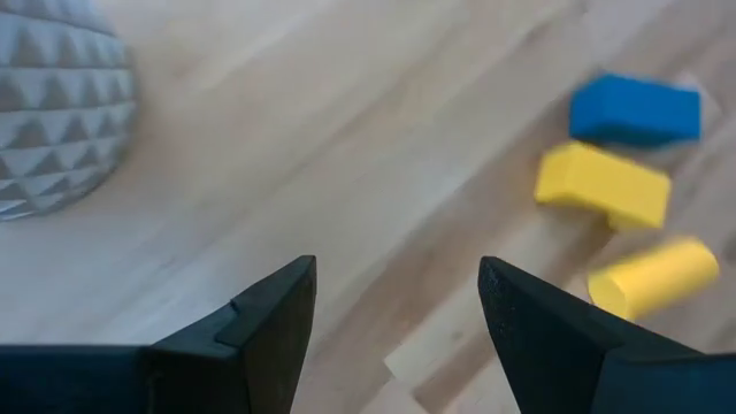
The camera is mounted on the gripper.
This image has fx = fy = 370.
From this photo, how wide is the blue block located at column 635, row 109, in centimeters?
4.1cm.

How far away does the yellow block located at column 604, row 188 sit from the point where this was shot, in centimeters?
19.9cm.

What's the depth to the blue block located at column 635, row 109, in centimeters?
20.5cm.

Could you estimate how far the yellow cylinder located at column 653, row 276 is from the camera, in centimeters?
20.1cm.

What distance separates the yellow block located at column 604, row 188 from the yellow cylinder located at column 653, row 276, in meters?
0.056m.

